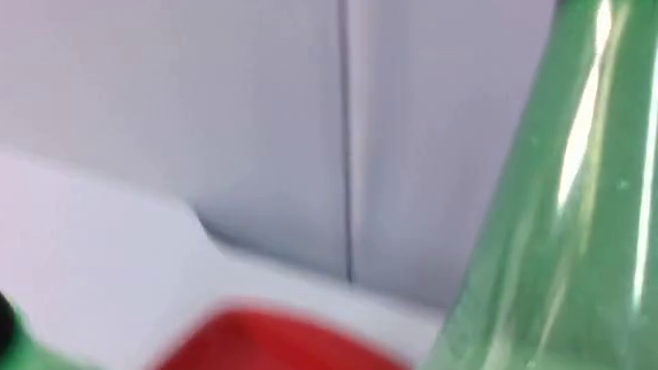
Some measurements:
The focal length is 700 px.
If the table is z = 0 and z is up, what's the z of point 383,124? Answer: It's 14.6 cm up.
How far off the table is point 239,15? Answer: It's 19.6 cm up.
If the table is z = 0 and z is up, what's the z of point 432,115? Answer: Its height is 16.2 cm.
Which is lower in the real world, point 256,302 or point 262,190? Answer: It's point 256,302.
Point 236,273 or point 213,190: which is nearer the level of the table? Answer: It's point 236,273.
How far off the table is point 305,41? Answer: It's 19.0 cm up.
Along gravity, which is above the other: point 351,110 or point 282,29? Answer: It's point 282,29.
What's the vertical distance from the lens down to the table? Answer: The camera is at 40.9 cm.
